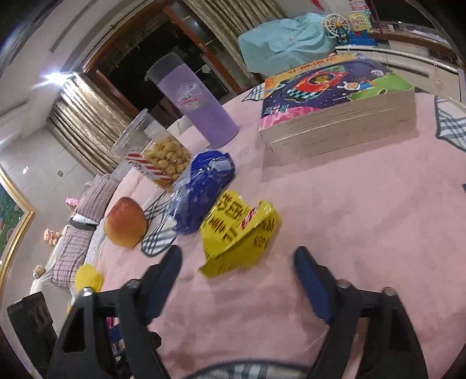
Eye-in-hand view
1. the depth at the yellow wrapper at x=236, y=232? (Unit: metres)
0.111
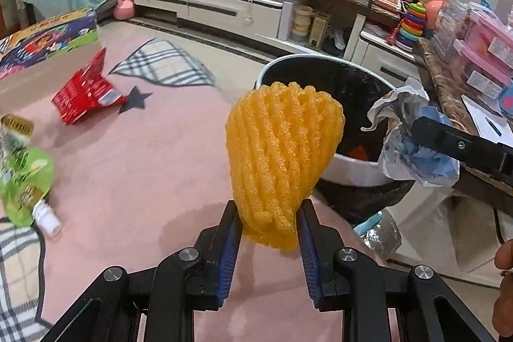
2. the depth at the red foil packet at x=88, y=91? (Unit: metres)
0.208
